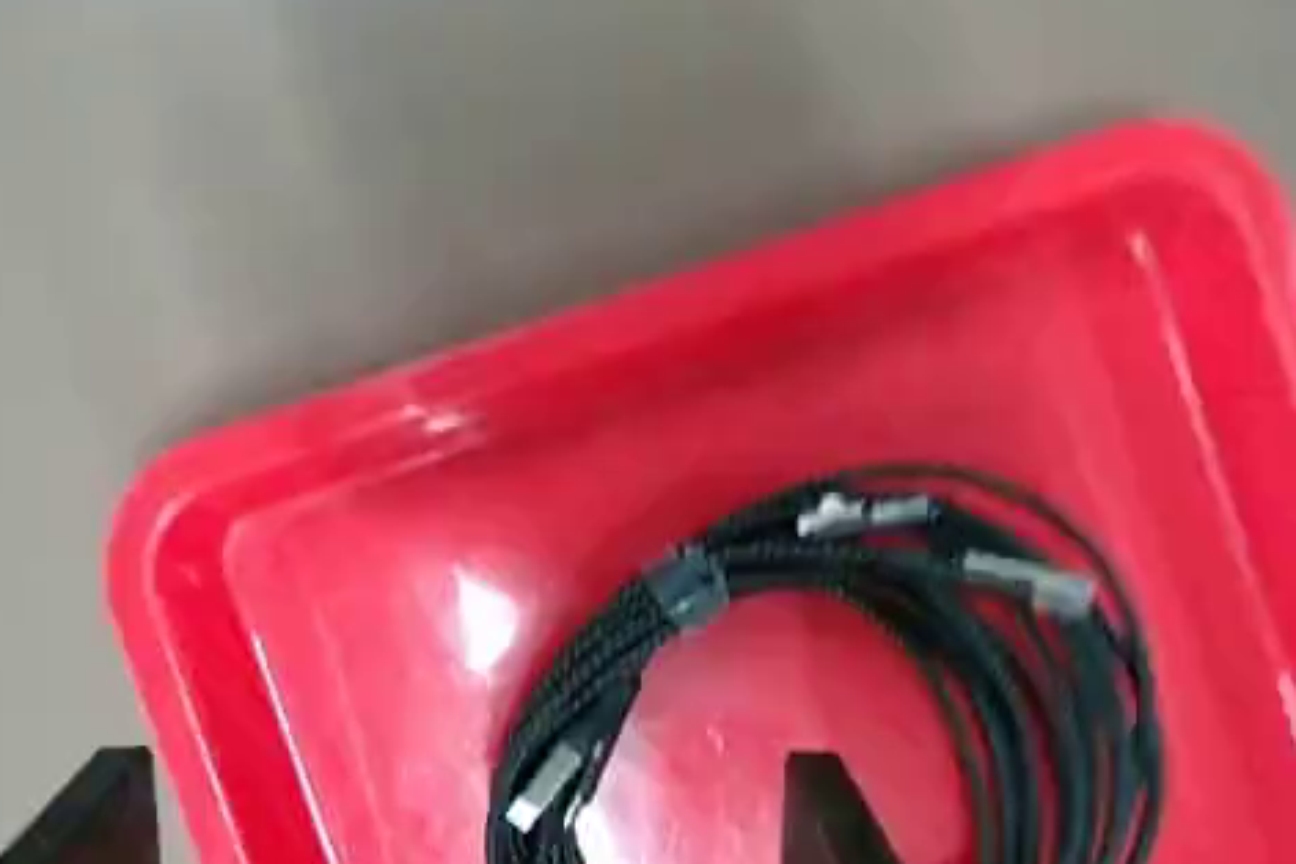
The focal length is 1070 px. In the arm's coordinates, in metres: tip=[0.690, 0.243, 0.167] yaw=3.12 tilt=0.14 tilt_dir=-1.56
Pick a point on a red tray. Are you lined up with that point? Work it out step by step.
Red tray: at (350, 570)
Spot straight below the gripper: (521, 594)
Error right in the image ~ -0.052 m
Error up in the image ~ 0.008 m
Image right, in the arm's axes = (cos(yaw), sin(yaw)) = (cos(3.12), sin(3.12)) = (-1.000, 0.022)
Image up, in the arm's axes = (-sin(yaw), cos(yaw)) = (-0.022, -1.000)
Move = error right * image right + error up * image up = -0.052 * (-1.000, 0.022) + 0.008 * (-0.022, -1.000) = (0.052, -0.009) m
Goal = tip + move = (0.690, 0.243) + (0.052, -0.009) = (0.742, 0.234) m
Distance to move = sqrt(0.052**2 + (-0.009)**2) = 0.053 m
Lined up (within 0.02 m)? 0.053 >= 0.02, so no
